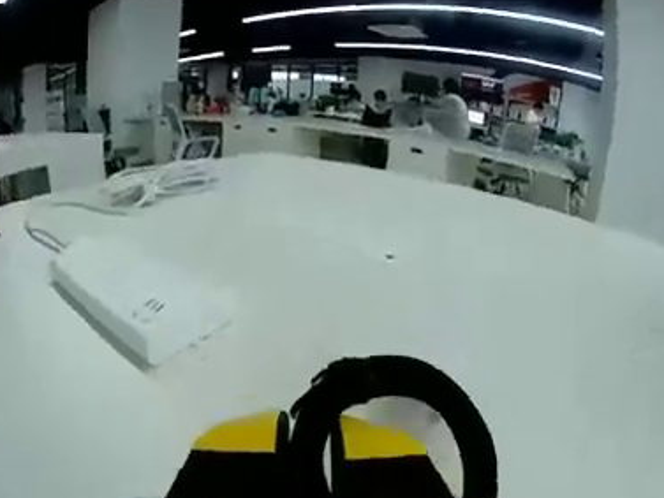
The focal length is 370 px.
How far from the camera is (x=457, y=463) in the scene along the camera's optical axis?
0.18 meters

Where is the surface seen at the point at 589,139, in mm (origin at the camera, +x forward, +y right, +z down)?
(4151, 3627, -1537)

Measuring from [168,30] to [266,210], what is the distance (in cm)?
477.6

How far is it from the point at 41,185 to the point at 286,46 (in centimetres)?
442.4

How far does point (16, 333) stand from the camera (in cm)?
23.3

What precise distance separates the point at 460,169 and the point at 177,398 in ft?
8.76

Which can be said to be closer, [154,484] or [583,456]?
[154,484]

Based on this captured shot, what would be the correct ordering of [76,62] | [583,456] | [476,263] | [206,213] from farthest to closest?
[76,62] > [206,213] > [476,263] > [583,456]

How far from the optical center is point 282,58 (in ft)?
16.83

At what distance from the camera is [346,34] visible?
487.4 centimetres

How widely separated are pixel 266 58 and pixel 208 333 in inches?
227.78

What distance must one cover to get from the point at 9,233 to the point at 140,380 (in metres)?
0.47

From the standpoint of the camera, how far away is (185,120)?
3.44 meters

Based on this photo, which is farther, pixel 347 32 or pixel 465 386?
pixel 347 32

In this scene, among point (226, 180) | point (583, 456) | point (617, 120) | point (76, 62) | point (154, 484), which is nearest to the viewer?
point (154, 484)

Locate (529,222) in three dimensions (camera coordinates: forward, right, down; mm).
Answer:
(713, 420, -57)

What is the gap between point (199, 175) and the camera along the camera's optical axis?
2.302ft

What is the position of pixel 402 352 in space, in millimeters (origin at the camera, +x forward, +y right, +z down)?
(283, 56, 82)

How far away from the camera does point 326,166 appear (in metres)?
1.07

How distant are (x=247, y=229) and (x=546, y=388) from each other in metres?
0.42

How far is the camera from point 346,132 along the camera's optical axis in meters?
2.73

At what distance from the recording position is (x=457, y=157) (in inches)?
94.92

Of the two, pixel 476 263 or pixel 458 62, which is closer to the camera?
pixel 476 263
